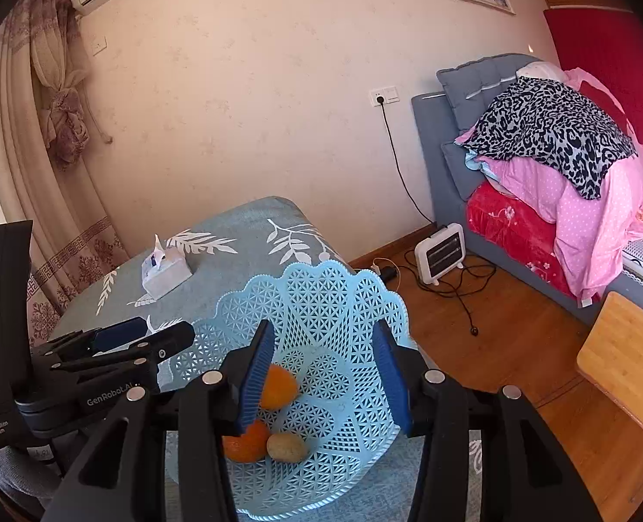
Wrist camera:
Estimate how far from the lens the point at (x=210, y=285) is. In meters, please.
Close to 0.400 meters.
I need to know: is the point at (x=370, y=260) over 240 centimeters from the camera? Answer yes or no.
no
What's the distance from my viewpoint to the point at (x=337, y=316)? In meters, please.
Maybe 0.229 meters.
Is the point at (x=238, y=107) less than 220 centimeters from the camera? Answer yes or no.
yes
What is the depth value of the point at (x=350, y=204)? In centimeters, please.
Close to 138.8 centimeters.
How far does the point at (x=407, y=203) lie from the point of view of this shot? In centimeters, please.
It's about 149.0 centimeters away.
